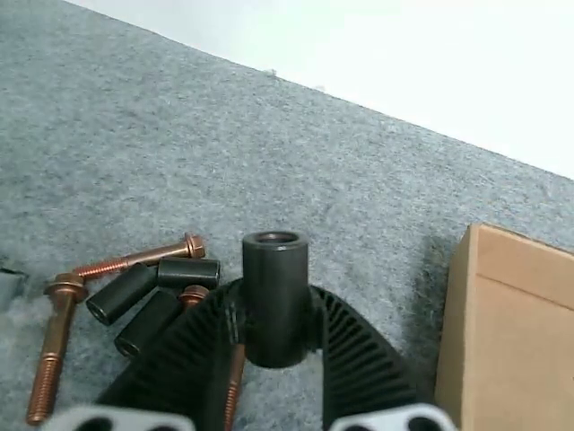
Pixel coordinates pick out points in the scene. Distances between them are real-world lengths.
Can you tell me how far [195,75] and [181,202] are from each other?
207 mm

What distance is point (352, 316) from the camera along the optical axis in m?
0.109

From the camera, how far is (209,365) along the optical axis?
0.297 ft

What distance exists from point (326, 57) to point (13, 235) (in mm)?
333

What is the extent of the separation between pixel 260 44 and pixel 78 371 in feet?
1.252

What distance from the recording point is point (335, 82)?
0.446 meters

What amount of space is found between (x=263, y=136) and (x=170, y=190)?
4.35 inches

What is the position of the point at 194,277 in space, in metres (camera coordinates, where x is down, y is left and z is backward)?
(0.034, 0.058, -0.227)

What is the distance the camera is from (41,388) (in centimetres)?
17.7

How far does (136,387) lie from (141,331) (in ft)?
0.423

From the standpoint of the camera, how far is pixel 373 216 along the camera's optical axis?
0.311m

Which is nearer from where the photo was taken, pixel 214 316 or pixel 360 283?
pixel 214 316

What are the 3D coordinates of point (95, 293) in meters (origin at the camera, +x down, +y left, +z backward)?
(0.042, 0.111, -0.223)

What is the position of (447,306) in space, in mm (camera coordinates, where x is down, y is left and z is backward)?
(55, -90, -245)

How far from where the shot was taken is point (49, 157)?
0.984ft

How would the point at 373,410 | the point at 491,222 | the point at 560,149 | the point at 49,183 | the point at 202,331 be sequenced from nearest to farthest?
the point at 373,410 → the point at 202,331 → the point at 49,183 → the point at 491,222 → the point at 560,149

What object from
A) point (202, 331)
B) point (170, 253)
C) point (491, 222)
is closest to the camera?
point (202, 331)

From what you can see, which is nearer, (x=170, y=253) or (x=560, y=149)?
(x=170, y=253)

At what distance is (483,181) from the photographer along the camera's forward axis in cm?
37.3

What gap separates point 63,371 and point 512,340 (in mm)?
245

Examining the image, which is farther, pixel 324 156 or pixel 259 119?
pixel 259 119

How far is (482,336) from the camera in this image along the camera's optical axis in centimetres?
24.3

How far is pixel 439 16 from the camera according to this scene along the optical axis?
14.52 inches
